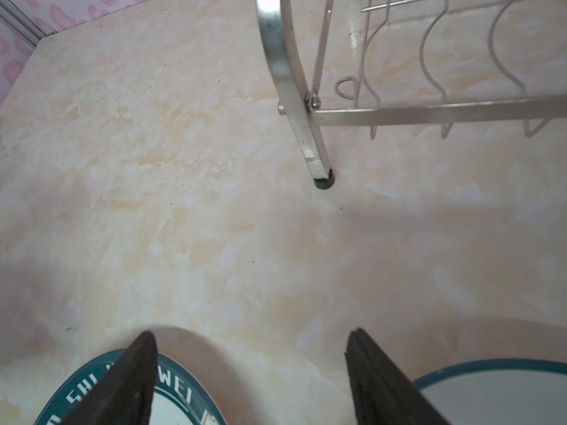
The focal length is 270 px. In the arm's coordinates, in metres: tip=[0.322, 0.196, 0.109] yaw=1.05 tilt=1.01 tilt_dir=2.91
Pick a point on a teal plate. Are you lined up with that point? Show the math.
Teal plate: pixel (186, 402)
Where the gripper would land, going straight down: (308, 344)
Gap right in the image ≈ -0.079 m
Gap up in the image ≈ -0.031 m
Image right, in the arm's axes = (cos(yaw), sin(yaw)) = (cos(1.05), sin(1.05)) = (0.498, 0.867)
Image up, in the arm's axes = (-sin(yaw), cos(yaw)) = (-0.867, 0.498)
Move = gap right · image right + gap up · image up = -0.079 · (0.498, 0.867) + (-0.031) · (-0.867, 0.498) = (-0.012, -0.084) m
New position = tip + move = (0.322, 0.196) + (-0.012, -0.084) = (0.310, 0.112) m
Distance to move = √((-0.012)² + (-0.084)²) = 0.085 m
Lined up (within 0.02 m)? 0.085 ≥ 0.02, so no
